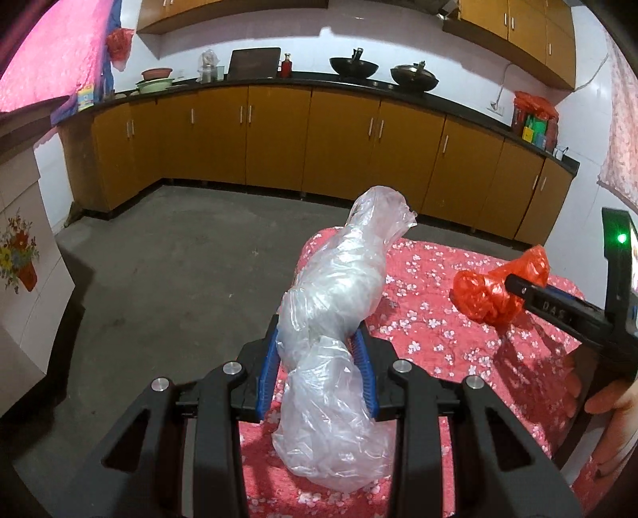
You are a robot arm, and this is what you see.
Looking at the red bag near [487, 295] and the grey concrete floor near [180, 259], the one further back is the grey concrete floor.
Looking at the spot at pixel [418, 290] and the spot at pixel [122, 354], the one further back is the spot at pixel [122, 354].
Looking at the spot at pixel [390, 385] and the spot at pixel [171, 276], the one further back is the spot at pixel [171, 276].
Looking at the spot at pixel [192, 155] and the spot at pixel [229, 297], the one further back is the spot at pixel [192, 155].
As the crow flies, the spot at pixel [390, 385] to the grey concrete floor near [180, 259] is 45 in.
